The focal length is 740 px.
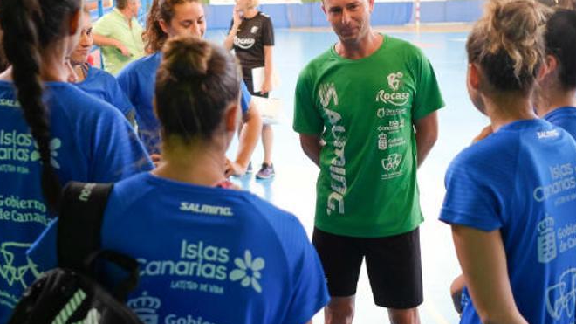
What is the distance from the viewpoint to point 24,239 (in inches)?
68.8

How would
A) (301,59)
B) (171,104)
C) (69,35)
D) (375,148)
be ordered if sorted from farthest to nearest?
(301,59) > (375,148) > (69,35) > (171,104)

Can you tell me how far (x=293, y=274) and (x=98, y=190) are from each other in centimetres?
42

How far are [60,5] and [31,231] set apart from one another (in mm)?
527

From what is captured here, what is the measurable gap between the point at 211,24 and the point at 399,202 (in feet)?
81.8

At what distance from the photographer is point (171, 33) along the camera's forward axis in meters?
3.41

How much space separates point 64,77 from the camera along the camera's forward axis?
177 cm

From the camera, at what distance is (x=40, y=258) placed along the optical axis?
153 cm

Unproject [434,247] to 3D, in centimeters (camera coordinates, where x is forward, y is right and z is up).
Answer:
(538, 107, -63)

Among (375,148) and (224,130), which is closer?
(224,130)

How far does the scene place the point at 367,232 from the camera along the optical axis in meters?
3.10

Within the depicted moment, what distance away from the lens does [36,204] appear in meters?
1.72

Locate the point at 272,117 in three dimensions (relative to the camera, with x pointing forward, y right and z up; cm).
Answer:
(536, -11, 32)

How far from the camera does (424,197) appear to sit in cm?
658

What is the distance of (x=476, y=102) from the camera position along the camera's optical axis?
1961 millimetres

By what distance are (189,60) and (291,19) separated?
87.2ft

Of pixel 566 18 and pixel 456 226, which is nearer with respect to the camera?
pixel 456 226

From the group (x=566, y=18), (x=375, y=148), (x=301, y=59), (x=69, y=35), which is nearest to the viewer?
(x=69, y=35)

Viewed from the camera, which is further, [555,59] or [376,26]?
[376,26]

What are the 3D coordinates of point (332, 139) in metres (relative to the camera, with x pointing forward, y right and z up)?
(3.19, 0.19, 0.10)

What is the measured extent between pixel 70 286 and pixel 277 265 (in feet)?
1.27

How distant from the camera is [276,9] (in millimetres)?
27524

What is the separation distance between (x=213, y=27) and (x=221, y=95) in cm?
2626
